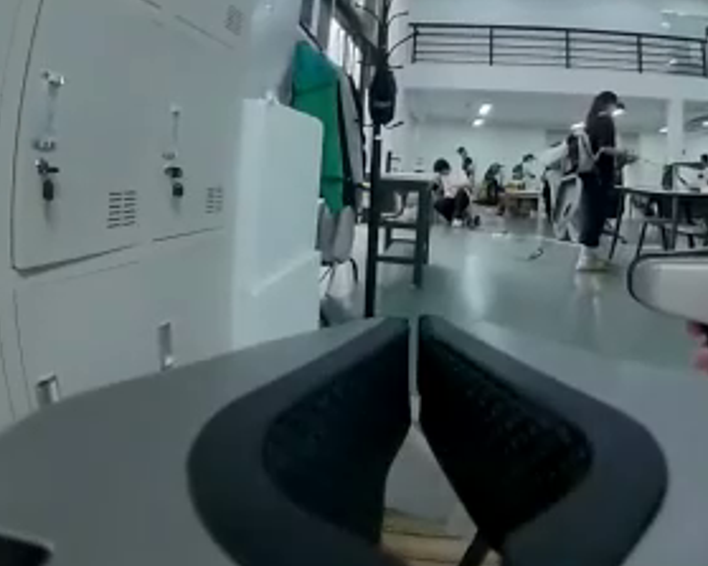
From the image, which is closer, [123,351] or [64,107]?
[64,107]

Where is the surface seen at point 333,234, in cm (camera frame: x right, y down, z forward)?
(-14.1, -32.0, 264.8)

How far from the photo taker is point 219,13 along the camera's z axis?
28.81 inches

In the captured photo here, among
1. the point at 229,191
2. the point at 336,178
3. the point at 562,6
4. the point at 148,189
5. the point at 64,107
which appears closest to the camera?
the point at 64,107

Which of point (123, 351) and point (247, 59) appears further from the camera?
point (247, 59)

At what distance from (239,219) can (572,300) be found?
7.664ft

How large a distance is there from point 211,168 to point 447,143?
17.491 ft

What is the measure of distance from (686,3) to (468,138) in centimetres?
448.8

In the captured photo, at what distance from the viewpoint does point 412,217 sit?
3027 millimetres

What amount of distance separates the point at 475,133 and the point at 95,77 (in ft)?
18.813

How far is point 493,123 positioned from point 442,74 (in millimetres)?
1112

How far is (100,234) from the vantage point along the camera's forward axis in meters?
0.618

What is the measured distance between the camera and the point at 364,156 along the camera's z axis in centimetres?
204.2

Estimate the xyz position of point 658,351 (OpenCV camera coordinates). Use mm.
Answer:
(1552, 482, 1762)

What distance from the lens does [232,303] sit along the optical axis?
1098mm

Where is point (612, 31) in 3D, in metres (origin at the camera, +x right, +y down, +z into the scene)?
(3.986, -3.556, 4.141)

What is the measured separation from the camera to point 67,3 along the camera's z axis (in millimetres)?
403

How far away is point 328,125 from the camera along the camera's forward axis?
1.762 meters

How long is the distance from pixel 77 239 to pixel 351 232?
2217 mm

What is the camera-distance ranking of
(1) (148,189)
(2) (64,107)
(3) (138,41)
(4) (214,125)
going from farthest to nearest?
(4) (214,125) > (1) (148,189) > (3) (138,41) > (2) (64,107)

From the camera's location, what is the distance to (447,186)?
16.444ft

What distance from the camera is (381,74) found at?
5.332 feet

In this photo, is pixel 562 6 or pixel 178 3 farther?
pixel 562 6
